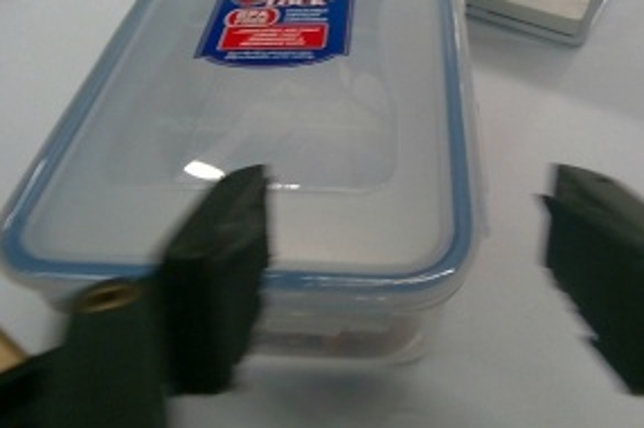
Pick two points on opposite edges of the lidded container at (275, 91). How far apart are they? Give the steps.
Real span ≈ 12.6 cm
Opposite edges: (50, 136), (473, 136)
Span in pixels = 473 − 50 = 423 px
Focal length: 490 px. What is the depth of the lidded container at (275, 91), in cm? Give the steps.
Distance = focal length × real span ÷ span in pixels = 490 × 12.6 ÷ 423 = 14.6 cm
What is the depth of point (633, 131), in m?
0.23
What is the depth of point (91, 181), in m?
0.13
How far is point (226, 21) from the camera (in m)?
0.18
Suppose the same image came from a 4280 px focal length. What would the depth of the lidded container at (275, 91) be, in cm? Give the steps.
Distance = focal length × real span ÷ span in pixels = 4280 × 12.6 ÷ 423 = 127.5 cm
